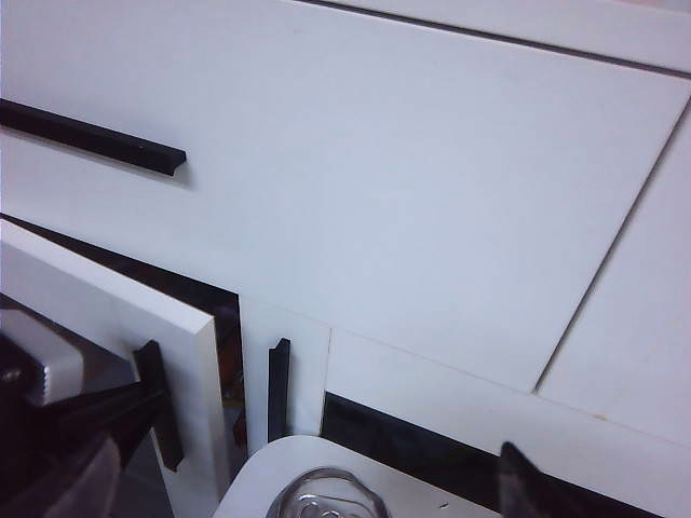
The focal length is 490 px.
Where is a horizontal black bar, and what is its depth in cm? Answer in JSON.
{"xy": [102, 140], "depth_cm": 27.4}
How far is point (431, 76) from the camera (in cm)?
20.4
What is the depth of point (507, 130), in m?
0.205
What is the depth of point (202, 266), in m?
0.325
